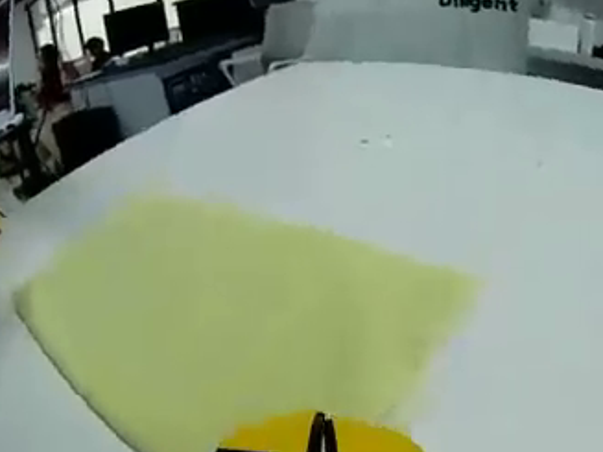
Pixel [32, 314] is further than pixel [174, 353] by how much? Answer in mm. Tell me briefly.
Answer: Around 38mm, I think.
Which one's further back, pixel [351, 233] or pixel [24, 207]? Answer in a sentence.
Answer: Pixel [24, 207] is further away.
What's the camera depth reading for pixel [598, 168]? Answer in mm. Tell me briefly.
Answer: Depth: 392mm.
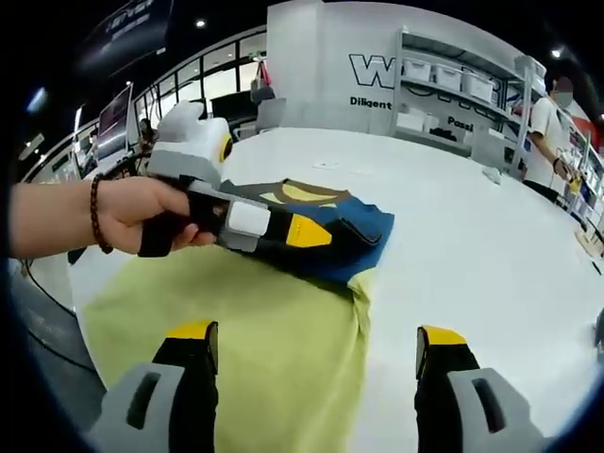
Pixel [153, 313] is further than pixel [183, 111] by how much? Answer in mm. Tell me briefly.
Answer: Around 42mm, I think.
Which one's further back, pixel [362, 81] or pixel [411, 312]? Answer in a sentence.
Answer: Pixel [362, 81] is further away.
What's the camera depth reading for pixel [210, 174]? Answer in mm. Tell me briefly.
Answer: Depth: 139mm.
